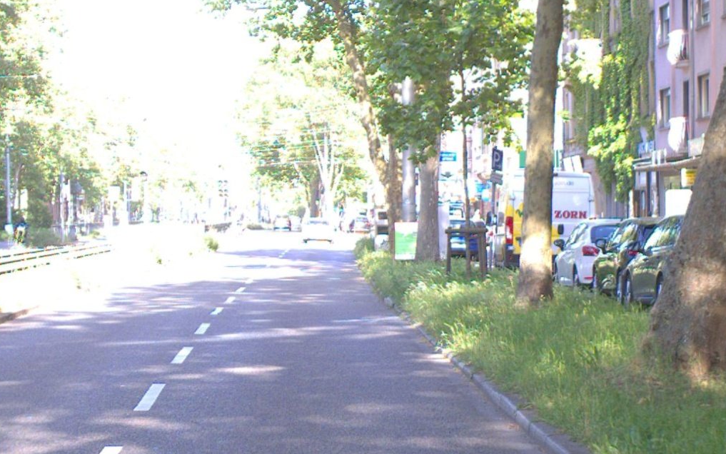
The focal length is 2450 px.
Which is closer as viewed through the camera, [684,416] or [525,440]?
[684,416]

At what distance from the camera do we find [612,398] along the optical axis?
1729 cm

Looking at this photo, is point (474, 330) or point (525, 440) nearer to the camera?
point (525, 440)

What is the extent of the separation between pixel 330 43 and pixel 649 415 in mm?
59549

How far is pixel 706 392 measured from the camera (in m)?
17.7

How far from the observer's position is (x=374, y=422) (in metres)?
17.8

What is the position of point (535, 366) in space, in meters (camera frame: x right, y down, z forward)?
(1.41, 1.13, 20.04)

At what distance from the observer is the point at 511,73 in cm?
4295

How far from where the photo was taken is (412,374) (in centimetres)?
2315

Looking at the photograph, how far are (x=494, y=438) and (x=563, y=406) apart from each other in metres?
0.88

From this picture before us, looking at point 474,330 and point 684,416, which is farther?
point 474,330

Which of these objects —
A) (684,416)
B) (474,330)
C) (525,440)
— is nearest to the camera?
(684,416)

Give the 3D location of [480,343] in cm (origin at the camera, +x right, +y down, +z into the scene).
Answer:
(123, 121, 2542)

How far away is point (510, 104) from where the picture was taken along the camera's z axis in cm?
4171

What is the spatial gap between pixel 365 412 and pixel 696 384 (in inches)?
101

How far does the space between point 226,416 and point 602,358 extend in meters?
3.89

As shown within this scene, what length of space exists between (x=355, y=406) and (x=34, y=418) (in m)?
2.62

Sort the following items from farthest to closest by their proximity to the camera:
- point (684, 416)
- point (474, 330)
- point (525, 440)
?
point (474, 330) → point (525, 440) → point (684, 416)

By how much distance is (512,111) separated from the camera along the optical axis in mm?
41347

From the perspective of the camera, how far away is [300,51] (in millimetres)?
76668

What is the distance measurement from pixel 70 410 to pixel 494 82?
81.6 ft

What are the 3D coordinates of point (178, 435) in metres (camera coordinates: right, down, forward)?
(-1.27, 1.42, 16.83)

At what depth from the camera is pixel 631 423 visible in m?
15.4
